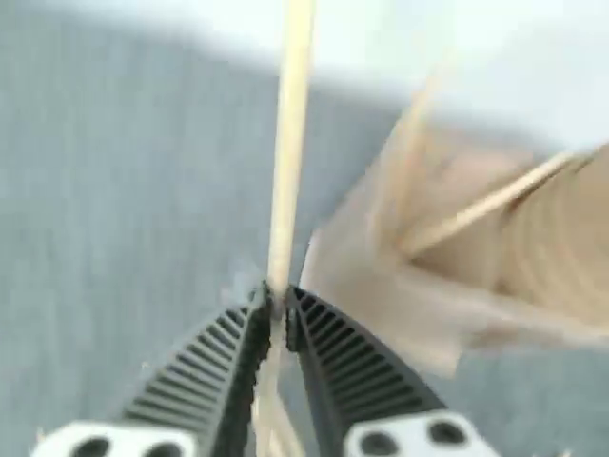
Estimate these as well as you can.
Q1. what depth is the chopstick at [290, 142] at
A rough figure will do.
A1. I'd say 10 centimeters.

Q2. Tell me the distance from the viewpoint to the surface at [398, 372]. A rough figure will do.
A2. That's 9 centimeters.

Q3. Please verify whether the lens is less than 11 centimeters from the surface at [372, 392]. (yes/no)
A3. Yes

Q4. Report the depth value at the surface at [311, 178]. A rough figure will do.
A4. That's 36 centimeters.

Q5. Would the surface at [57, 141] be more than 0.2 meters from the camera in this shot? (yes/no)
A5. Yes

